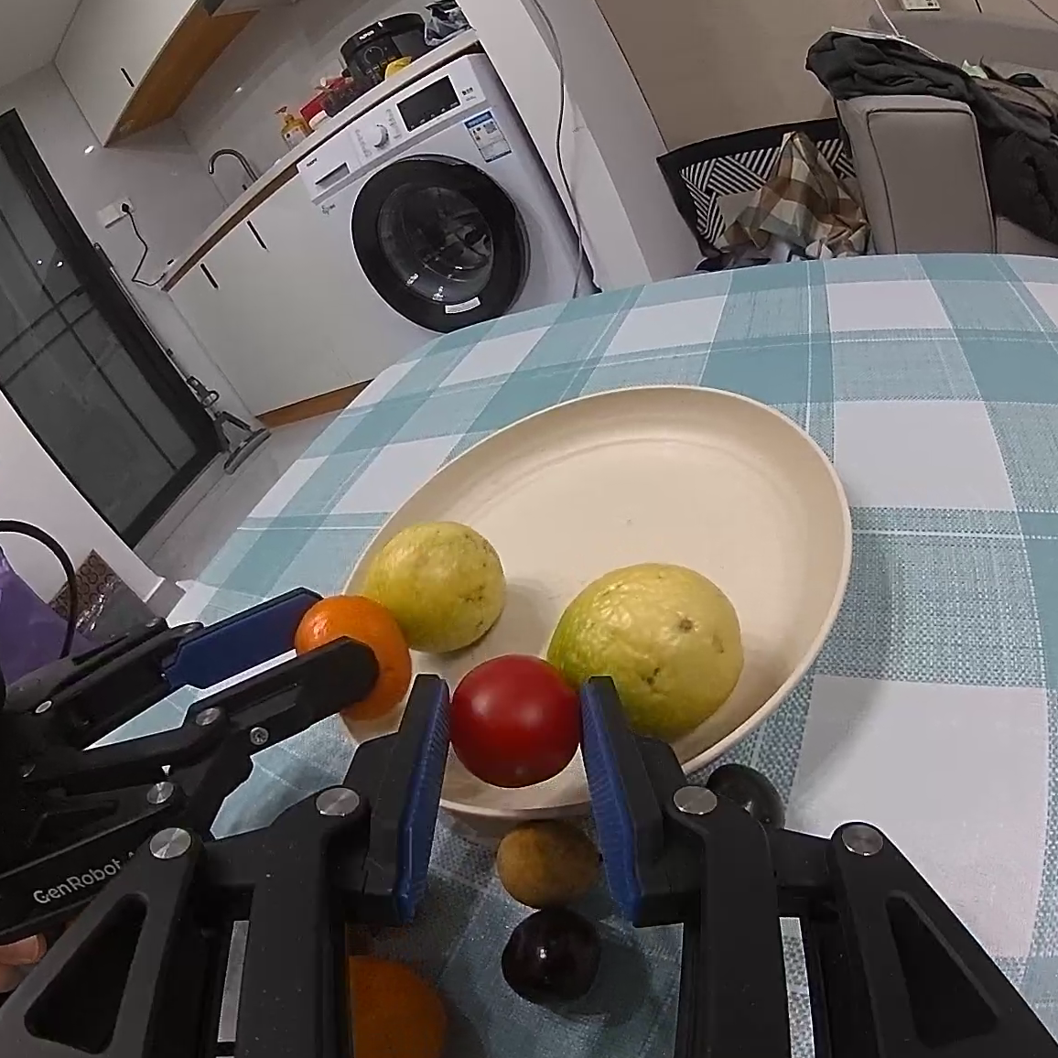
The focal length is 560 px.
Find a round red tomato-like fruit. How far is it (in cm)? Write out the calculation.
Location: (515, 720)
Endpoints: (515, 654), (515, 788)
Apparent size = 788 − 654 = 134 px
Physical size ≈ 3.1 cm
Depth = focal length × physical size / apparent size = 560 × 3.1 / 134 = 13.0 cm
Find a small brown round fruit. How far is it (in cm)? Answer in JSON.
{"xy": [547, 861], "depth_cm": 12.2}
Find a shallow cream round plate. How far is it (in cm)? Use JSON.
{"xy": [716, 474], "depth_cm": 21.5}
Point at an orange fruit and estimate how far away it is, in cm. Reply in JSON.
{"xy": [394, 1032], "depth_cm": 9.7}
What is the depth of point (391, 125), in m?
0.952
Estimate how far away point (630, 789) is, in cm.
8.3
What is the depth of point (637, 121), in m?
1.063
